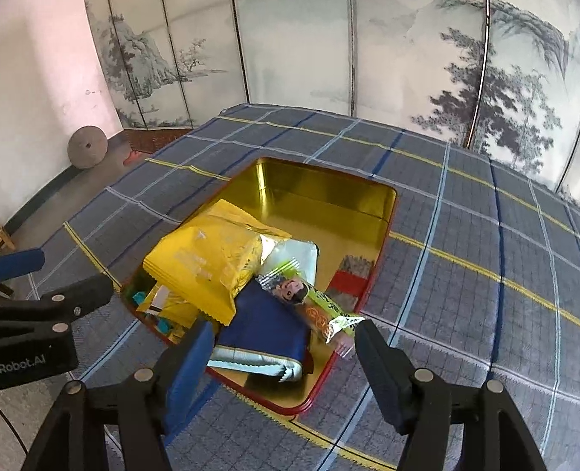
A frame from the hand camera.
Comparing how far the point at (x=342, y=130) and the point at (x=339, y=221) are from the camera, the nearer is the point at (x=339, y=221).
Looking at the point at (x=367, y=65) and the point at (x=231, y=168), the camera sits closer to the point at (x=231, y=168).
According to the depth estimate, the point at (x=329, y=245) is 27.0 centimeters from the camera.
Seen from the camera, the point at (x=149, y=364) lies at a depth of 18.3 centimeters.
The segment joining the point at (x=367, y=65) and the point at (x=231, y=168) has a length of 78.4 centimeters.
